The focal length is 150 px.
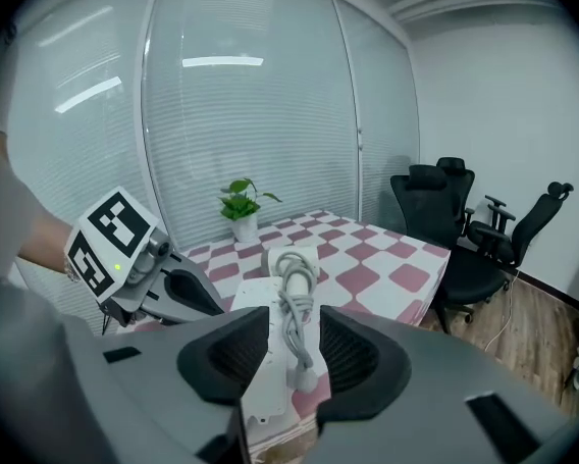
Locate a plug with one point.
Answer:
(299, 377)

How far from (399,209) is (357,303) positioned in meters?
1.487

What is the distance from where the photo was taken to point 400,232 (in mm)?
1465

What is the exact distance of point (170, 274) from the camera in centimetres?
15.8

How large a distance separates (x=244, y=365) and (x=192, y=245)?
67.5 cm

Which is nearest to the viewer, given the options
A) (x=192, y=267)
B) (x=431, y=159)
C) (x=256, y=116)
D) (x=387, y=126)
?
(x=192, y=267)

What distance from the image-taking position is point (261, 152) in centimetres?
62.8

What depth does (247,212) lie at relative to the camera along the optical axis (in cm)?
50.5

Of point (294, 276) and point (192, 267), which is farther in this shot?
point (294, 276)

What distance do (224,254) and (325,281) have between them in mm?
339

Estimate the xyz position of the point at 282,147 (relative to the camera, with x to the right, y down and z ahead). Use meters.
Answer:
(-0.034, -0.391, 0.659)

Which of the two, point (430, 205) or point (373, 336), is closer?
point (373, 336)

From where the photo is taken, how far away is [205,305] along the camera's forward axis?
17.8cm

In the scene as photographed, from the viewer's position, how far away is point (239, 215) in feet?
1.591

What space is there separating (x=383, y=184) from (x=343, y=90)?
0.748 metres

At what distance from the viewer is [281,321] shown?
0.203 metres

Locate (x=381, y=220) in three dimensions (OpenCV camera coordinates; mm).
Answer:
(798, -97, 1199)

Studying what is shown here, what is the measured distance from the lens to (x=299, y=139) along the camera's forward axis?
0.678 meters
